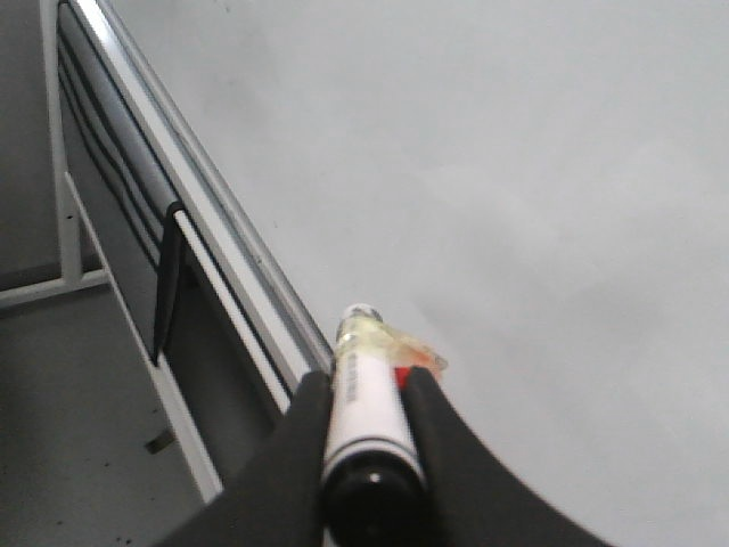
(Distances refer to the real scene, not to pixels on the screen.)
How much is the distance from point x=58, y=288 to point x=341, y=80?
1183mm
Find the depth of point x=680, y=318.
185mm
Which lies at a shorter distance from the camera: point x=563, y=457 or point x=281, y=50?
Point x=563, y=457
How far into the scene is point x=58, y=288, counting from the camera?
1254mm
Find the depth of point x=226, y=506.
68mm
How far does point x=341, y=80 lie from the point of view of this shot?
296mm
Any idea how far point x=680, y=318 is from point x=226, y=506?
168mm
